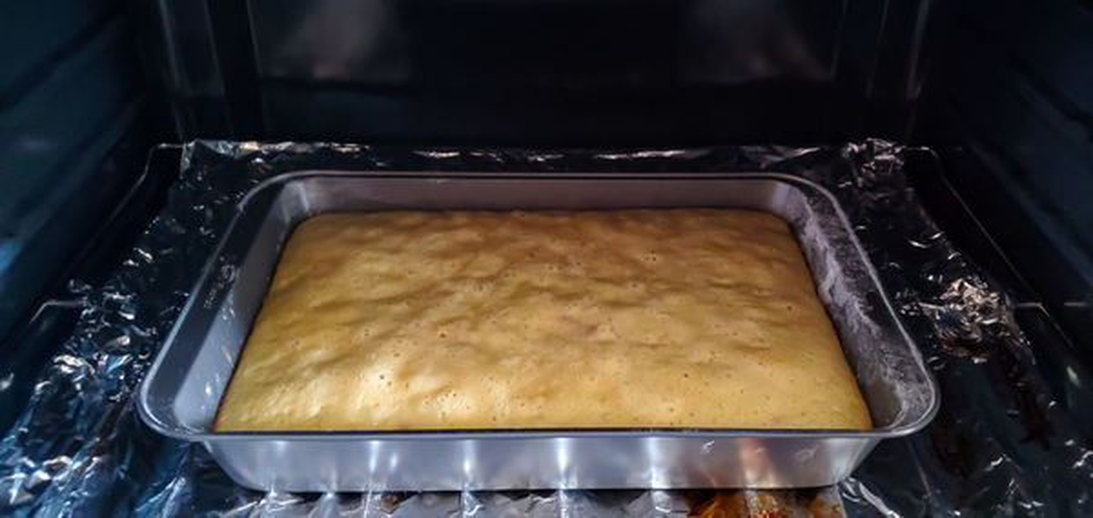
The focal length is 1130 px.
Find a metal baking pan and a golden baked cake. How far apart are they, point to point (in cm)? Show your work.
Metal baking pan: pixel (532, 451), depth ≈ 48.2 cm
Golden baked cake: pixel (543, 325), depth ≈ 56.1 cm
Gap across the image ≈ 4.9 cm
Depth gap = 56.1 − 48.2 = 7.9 cm
Distance = √(gap across the image² + depth gap²) = √(4.9² + 7.9²) = 9.3 cm
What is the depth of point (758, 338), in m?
0.557
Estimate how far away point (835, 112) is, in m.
0.682
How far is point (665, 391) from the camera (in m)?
0.526
